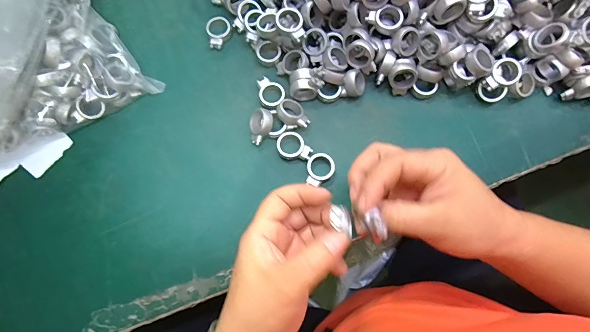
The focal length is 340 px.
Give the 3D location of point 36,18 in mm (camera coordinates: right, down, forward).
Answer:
(-199, -113, 259)

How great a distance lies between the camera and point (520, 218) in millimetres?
233

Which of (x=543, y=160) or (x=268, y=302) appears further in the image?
(x=543, y=160)

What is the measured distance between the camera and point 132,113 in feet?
1.119

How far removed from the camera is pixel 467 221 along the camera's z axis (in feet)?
0.721

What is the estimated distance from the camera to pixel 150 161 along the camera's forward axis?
1.074 ft

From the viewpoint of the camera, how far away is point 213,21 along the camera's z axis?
35.3 cm

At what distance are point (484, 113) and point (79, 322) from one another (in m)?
0.424

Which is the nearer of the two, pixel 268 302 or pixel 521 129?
pixel 268 302

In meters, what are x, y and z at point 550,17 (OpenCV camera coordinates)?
(0.240, -0.139, 0.315)

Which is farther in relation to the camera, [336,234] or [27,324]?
[27,324]

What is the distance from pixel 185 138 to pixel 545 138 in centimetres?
35.1

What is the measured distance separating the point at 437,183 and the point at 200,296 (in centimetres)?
22.0

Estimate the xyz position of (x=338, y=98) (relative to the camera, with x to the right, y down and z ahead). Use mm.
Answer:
(44, -68, 338)

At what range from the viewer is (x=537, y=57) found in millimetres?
321

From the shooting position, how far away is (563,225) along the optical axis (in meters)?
0.246

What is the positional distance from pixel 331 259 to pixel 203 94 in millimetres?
219

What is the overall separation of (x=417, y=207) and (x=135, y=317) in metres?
0.254

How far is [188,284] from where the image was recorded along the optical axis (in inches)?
11.82

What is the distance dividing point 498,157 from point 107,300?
384 mm

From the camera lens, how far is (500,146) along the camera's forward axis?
0.323 m
